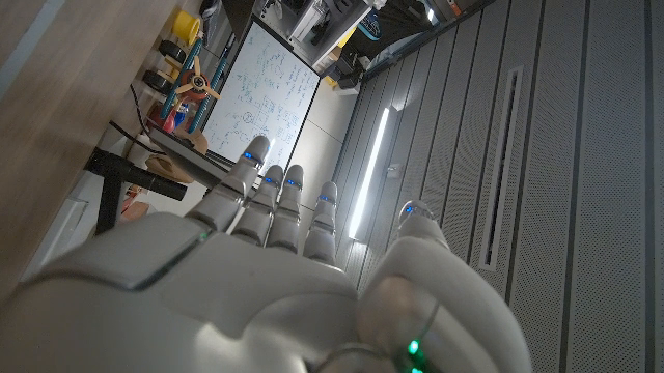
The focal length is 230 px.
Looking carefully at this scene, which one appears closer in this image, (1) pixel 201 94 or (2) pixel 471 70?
(1) pixel 201 94

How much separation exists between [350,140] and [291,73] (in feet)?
3.061

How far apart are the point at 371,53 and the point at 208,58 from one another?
157.1 centimetres

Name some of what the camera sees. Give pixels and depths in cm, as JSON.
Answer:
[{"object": "bright light strip", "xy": [370, 173], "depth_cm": 207.1}]

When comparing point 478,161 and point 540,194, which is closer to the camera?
point 540,194

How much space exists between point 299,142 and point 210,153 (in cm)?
89.9

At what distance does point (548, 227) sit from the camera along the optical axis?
1111mm

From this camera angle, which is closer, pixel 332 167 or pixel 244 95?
pixel 244 95

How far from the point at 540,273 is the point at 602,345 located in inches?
11.07

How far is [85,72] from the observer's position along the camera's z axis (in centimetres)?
29.1

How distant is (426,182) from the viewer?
1.717m

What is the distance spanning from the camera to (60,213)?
39.8 cm

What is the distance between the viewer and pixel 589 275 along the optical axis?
3.165 feet

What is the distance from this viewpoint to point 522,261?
114.4 cm

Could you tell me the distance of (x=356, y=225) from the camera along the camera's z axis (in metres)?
2.017

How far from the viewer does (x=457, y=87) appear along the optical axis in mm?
1788

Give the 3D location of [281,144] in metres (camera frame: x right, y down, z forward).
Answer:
(-0.435, -0.416, 2.176)

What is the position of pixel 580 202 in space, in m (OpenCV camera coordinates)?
(1.162, 0.045, 1.058)
